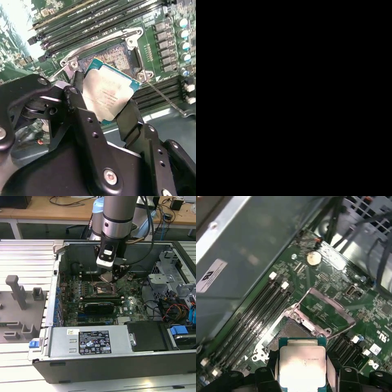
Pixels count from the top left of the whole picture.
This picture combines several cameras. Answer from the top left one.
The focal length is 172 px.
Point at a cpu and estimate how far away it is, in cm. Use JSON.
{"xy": [107, 91], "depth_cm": 14.3}
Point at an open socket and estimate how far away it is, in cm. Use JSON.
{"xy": [118, 56], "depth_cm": 20.3}
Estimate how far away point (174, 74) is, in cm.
22.2
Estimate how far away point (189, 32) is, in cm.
19.4
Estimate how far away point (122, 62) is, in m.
0.207
